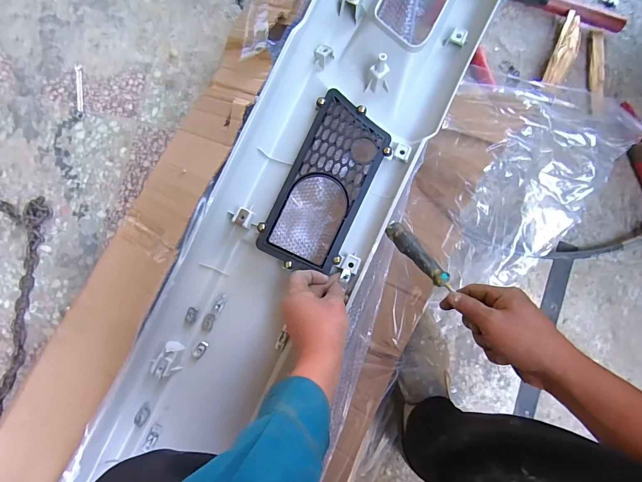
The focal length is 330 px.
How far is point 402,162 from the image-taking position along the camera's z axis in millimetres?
527

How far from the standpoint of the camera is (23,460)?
454 mm

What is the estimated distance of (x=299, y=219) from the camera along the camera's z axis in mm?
585

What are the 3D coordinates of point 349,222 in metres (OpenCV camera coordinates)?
(0.044, -0.028, 0.509)

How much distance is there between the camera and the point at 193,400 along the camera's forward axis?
526mm

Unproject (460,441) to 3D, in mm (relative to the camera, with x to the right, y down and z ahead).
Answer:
(161, 231, 385)

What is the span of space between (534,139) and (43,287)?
2.794 ft

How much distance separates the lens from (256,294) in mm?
543

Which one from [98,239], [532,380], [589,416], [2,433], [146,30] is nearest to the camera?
[589,416]

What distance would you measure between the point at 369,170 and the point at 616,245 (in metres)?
0.52

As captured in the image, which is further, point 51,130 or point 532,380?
point 51,130

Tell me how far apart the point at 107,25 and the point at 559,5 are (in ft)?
3.05

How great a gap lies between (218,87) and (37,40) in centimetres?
46.8

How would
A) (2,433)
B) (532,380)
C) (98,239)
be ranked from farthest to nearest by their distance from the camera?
(98,239) > (2,433) > (532,380)

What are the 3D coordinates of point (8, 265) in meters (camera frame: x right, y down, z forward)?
(-0.560, 0.044, 0.597)

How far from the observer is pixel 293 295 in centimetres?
43.5

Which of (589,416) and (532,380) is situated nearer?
(589,416)

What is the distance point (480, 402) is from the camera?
0.58 meters

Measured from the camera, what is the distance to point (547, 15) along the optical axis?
0.71m

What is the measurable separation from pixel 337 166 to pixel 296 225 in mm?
129

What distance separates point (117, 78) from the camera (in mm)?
656

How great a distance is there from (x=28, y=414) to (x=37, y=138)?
0.49m

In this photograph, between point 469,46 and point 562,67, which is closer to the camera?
point 469,46
